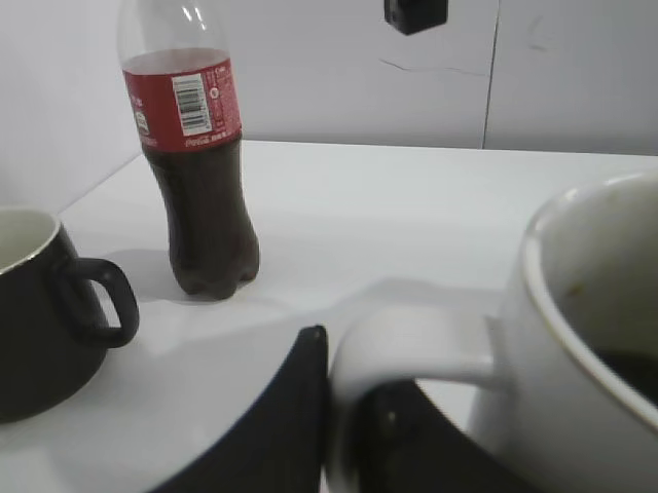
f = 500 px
Prompt: Depth-wise, the cola bottle at 196,165 or the handle at 411,344: which comes first?
Response: The handle

Prompt: I want the depth gap: how far behind the spot at pixel 108,340 is the spot at pixel 28,188 in centimeters?
Response: 15.8cm

Prompt: Distance of the spot at pixel 465,365 from the lens in centimeters?
Response: 8.2cm

Prompt: The spot at pixel 171,16 nearer to the lens than the spot at pixel 532,130? Reply YES or NO.
Response: YES

Prompt: For this image, determine the depth of the spot at pixel 158,150. I need it in centimeters.
Response: 29.5cm

Prompt: what's the real distance the spot at pixel 108,340 to the handle at 411,344
I need it in centimeters.
Response: 24.7cm

